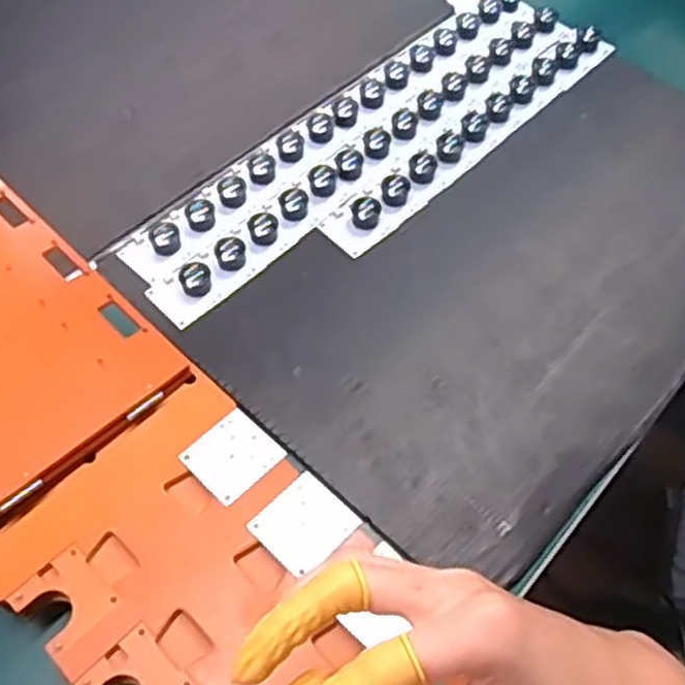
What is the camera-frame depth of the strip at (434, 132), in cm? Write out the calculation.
Edges: (332, 240), (593, 28)
Actual size parallel to the image plane ~ 27.9 cm
Size in pixels = sqrt((593 - 332)**2 + (240 - 28)**2) = 336 px
Focal length ~ 780 px
Depth = focal length * actual size / size in pixels = 780 * 27.9 / 336 = 64.8 cm
